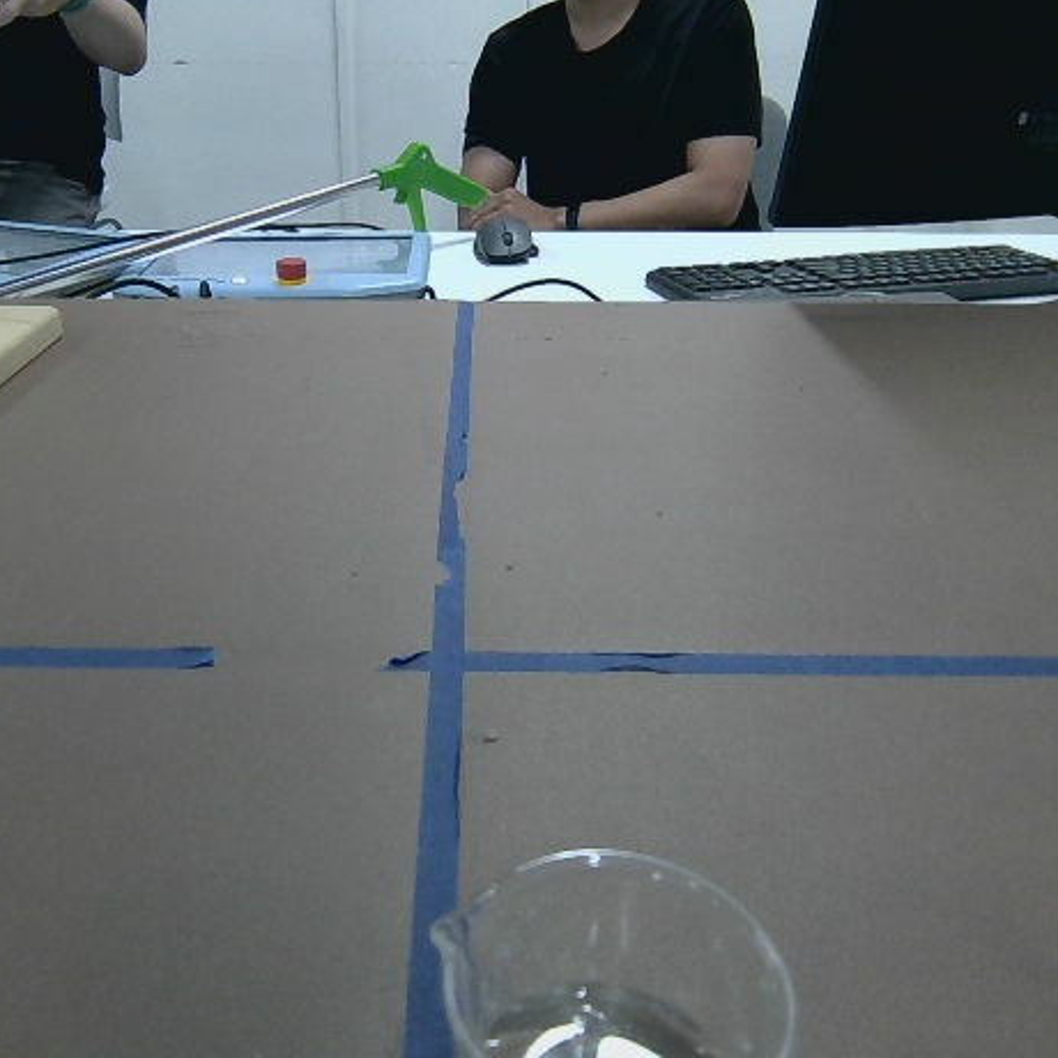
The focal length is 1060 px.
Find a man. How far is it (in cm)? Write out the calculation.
Pixel: (619, 90)
Opposite edges: (470, 92), (760, 92)
Size in pixels = 760 - 470 = 290 px
Real size: about 45.2 cm
Depth = focal length * real size / size in pixels = 1060 * 45.2 / 290 = 165.2 cm
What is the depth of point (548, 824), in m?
0.266
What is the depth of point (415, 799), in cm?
27.3
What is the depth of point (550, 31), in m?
1.624
